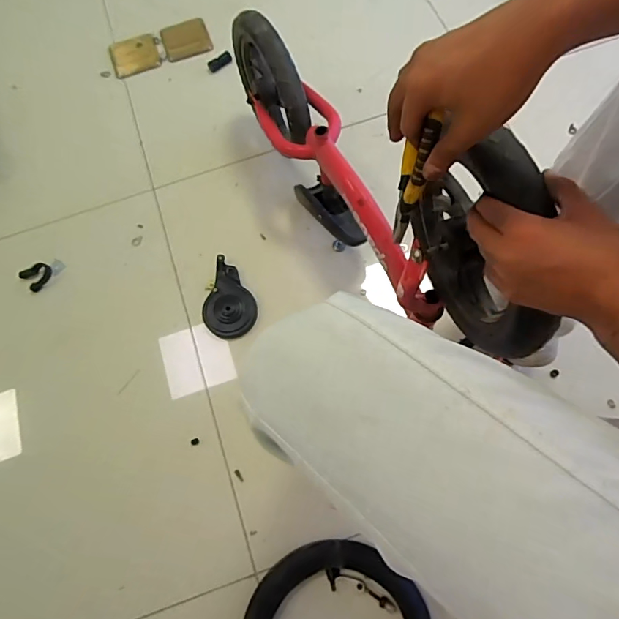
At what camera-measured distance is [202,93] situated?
104.8 centimetres

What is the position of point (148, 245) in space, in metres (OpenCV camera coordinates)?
(-0.345, -0.138, 0.953)

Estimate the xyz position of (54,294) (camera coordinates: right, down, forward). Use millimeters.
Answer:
(-532, -31, 926)

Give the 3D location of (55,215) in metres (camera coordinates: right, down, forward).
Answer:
(-0.565, -0.210, 0.990)

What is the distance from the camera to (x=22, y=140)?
107.5 cm

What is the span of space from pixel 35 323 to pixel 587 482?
38.28 inches

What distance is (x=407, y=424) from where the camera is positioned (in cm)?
23.9

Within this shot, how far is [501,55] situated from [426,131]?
79 millimetres

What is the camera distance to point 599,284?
29.9 cm

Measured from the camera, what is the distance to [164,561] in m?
0.745

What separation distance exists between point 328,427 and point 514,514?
4.09 inches

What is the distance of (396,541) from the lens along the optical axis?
246 mm

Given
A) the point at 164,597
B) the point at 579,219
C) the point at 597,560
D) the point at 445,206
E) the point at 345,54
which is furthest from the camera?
the point at 345,54

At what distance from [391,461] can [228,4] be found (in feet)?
4.131

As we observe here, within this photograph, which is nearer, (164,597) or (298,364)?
(298,364)

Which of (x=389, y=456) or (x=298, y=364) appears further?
(x=298, y=364)

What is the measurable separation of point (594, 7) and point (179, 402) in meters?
0.787

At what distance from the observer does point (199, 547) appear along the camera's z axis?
2.465ft

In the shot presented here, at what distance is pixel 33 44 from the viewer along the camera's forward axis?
113.9cm

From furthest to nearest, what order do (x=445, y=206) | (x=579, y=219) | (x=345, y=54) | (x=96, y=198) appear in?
(x=345, y=54)
(x=96, y=198)
(x=445, y=206)
(x=579, y=219)

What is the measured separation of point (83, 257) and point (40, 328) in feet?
0.552

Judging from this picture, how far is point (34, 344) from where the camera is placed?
884 millimetres

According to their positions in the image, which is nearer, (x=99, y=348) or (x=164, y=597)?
(x=164, y=597)
